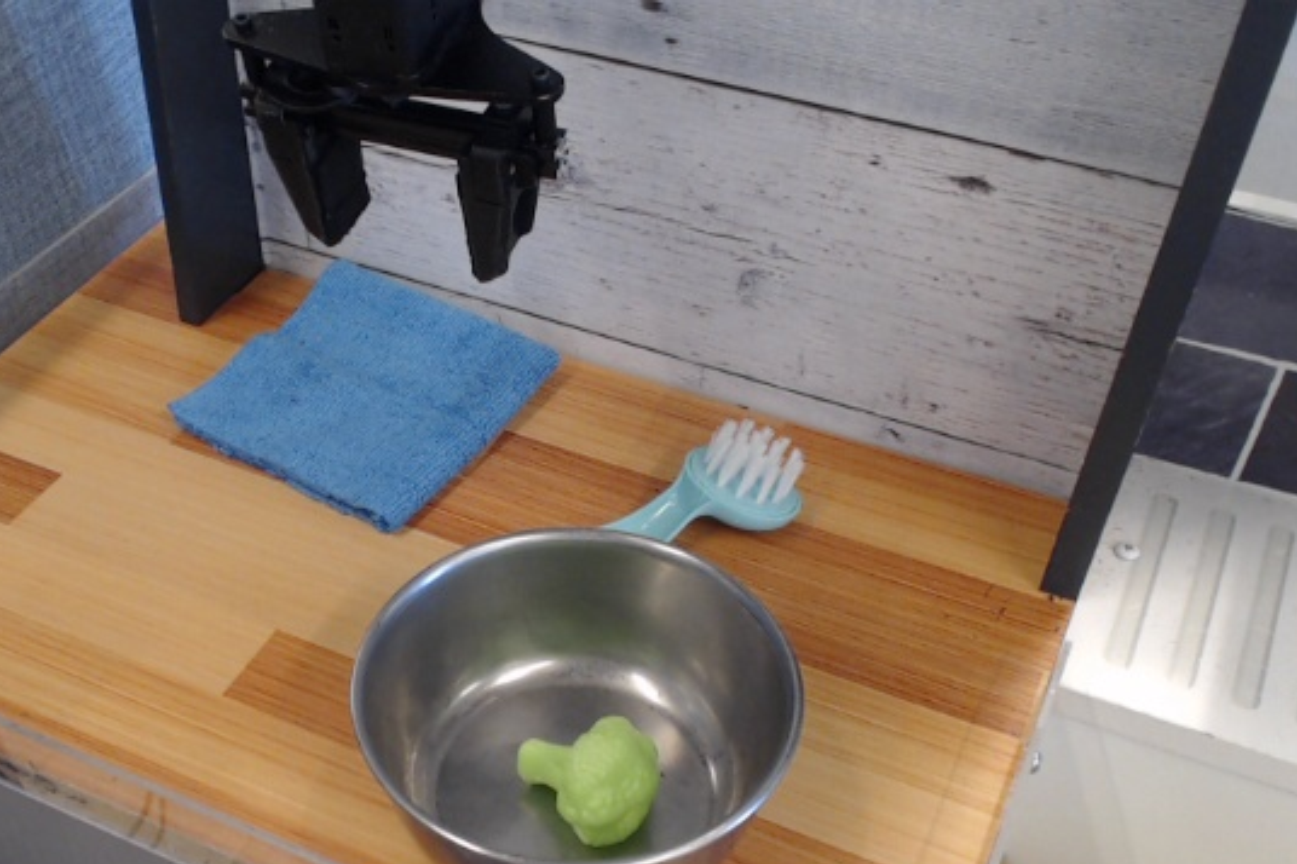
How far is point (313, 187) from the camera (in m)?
0.445
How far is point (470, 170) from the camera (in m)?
0.409
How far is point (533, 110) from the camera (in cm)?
39.7
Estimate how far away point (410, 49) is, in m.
0.393
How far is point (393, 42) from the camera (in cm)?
38.7
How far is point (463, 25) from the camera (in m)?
0.412
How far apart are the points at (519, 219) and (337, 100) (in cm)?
6.4
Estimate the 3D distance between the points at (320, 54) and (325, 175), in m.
0.051
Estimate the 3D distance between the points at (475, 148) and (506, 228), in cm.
2.8
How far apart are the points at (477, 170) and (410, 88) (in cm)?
2.8
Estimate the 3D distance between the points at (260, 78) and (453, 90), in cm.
7.2
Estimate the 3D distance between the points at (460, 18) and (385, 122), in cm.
3.5
